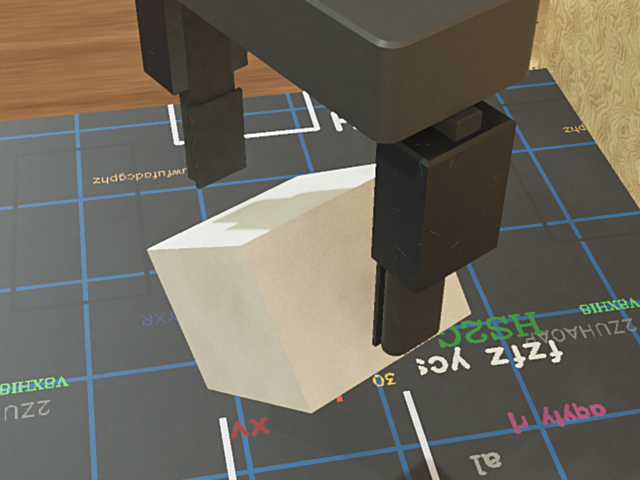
Which lies at the greater depth: pixel (354, 5) or the block seen at (285, 291)?

the block seen at (285, 291)

Which lies at the greater depth: pixel (509, 24) or pixel (625, 66)?

pixel (625, 66)

Which lies at the greater depth: pixel (331, 18) or pixel (635, 199)?

pixel (635, 199)

Give me the range from the camera to pixel (194, 151). Roughly is fine.

36 cm

If I'm looking through this camera, how far away is pixel (111, 440)? Roughly is fine.

41 cm

